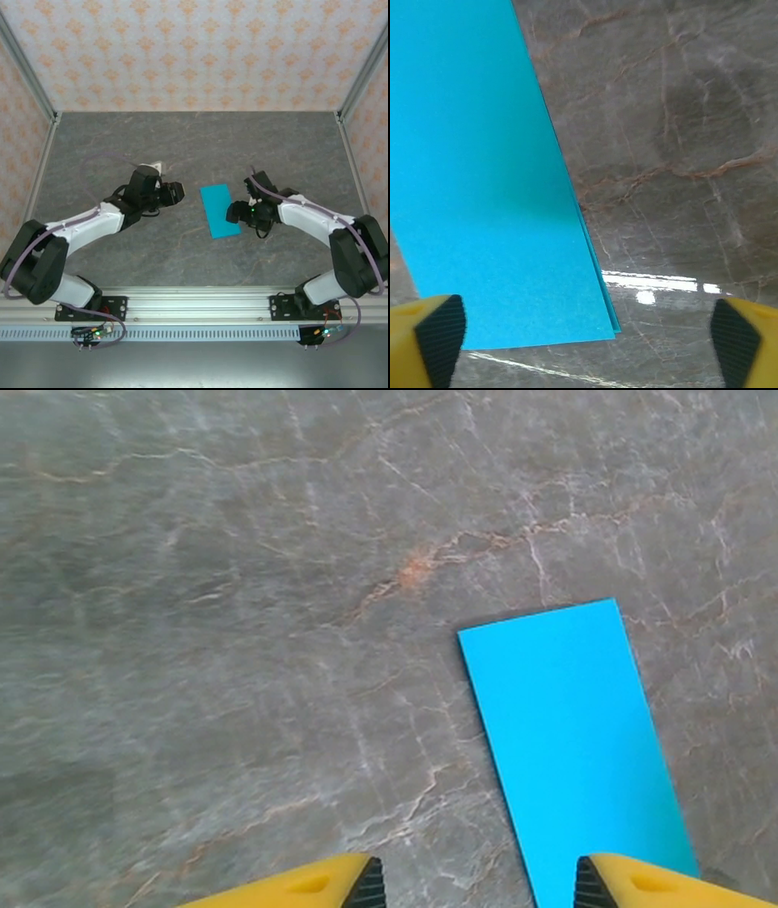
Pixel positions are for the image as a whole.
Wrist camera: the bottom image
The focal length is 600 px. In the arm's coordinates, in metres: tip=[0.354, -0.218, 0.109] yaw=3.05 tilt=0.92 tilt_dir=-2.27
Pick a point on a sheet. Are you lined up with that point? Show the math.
Sheet: pixel (571, 736)
Spot straight below the gripper: (273, 855)
Error right in the picture: about 0.118 m
Error up in the picture: about 0.043 m
Picture right, in the arm's axes = (cos(yaw), sin(yaw)) = (cos(3.05), sin(3.05)) = (-0.996, 0.091)
Picture up, in the arm's axes = (-sin(yaw), cos(yaw)) = (-0.091, -0.996)
Move = error right * picture right + error up * picture up = 0.118 * (-0.996, 0.091) + 0.043 * (-0.091, -0.996) = (-0.121, -0.032) m
Goal = tip + move = (0.354, -0.218) + (-0.121, -0.032) = (0.233, -0.250) m
Length of the move = sqrt((-0.121)^2 + (-0.032)^2) = 0.125 m
Lined up (within 0.02 m)? 0.125 >= 0.02, so no
